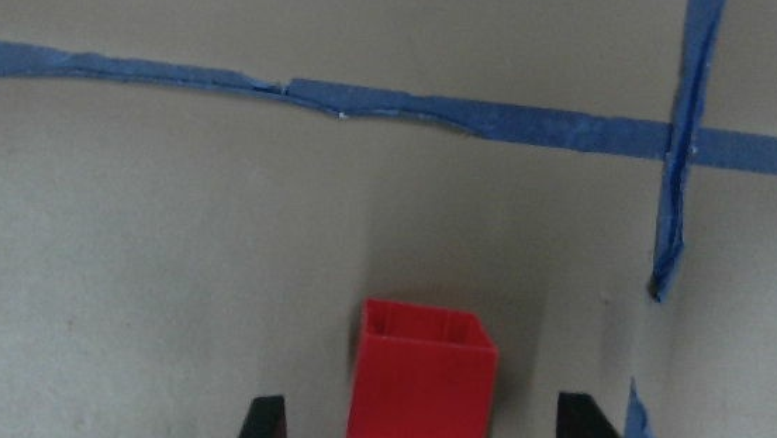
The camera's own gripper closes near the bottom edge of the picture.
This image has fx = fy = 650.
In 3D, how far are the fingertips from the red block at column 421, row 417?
1.5 centimeters
